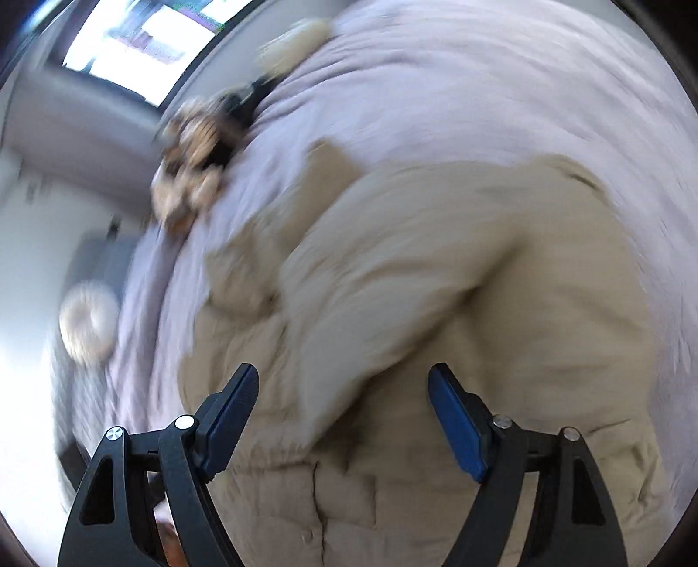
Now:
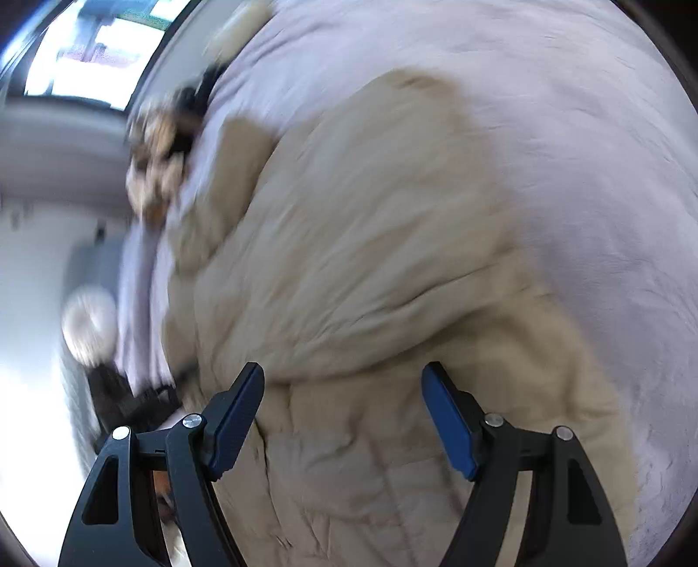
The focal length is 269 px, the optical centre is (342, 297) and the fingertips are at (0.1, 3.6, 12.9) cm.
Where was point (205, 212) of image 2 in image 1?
[268, 249]
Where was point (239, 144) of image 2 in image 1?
[329, 176]
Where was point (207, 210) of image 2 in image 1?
[272, 247]
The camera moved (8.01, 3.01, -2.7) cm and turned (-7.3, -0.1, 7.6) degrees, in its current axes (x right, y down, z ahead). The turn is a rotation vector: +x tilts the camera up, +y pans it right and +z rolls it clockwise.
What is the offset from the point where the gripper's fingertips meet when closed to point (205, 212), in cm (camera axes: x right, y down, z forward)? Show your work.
Match in image 1: (268, 249)
Lens distortion: too large to triangulate
Estimated depth ≈ 25.3 cm
Right of the camera ≈ -14.8 cm
Down from the camera ≈ -9.2 cm
Offset = (right, down, depth) - fingertips = (-14.8, -9.2, 25.3) - (0.1, 3.6, 12.9) = (-14.9, -12.8, 12.4) cm
Between the fingers? no
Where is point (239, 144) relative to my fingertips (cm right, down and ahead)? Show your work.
Match in image 1: (329, 176)
Lens distortion: too large to triangulate
Estimated depth ≈ 22.2 cm
Right of the camera ≈ -10.3 cm
Down from the camera ≈ -15.3 cm
Offset = (right, down, depth) - fingertips = (-10.3, -15.3, 22.2) - (0.1, 3.6, 12.9) = (-10.4, -18.9, 9.3) cm
Between the fingers? no
